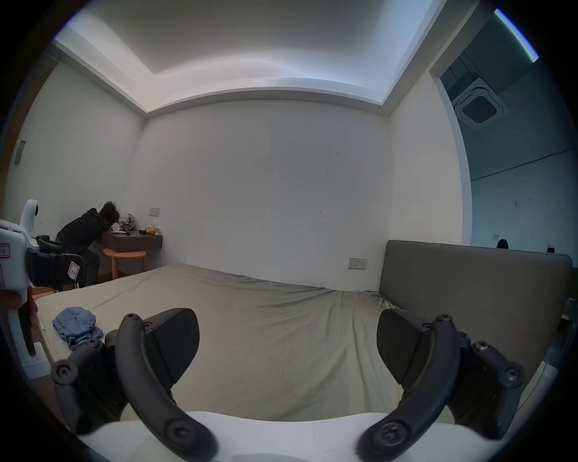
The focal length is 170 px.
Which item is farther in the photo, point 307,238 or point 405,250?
point 307,238

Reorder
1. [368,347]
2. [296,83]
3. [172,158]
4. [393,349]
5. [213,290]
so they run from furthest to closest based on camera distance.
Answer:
[172,158] → [296,83] → [213,290] → [368,347] → [393,349]

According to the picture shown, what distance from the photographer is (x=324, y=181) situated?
146.2cm

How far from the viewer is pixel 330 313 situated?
95.2cm

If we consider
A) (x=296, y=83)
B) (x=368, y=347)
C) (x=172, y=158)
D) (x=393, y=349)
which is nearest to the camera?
(x=393, y=349)

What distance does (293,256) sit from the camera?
1.47 metres

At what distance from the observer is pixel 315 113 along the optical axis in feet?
4.84

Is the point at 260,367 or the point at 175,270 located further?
the point at 175,270

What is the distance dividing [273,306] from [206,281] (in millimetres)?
576

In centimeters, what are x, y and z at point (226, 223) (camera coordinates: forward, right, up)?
(149.4, -57.3, 7.2)

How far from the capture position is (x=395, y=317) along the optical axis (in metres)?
0.07

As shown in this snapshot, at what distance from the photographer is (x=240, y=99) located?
1487 mm

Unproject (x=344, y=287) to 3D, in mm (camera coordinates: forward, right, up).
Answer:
(1441, 497, -515)

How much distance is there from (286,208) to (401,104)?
158.0 cm

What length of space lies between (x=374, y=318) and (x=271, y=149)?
159.5 cm

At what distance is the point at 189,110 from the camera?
1.53m

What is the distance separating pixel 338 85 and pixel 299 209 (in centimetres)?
149.4

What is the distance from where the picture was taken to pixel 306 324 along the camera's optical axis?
0.81 meters

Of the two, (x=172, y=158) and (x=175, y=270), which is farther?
(x=172, y=158)

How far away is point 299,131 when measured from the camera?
147.7cm

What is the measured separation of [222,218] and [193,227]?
33.9cm

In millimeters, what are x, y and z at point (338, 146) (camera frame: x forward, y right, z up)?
(1460, 467, 806)

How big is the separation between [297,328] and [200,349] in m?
0.46
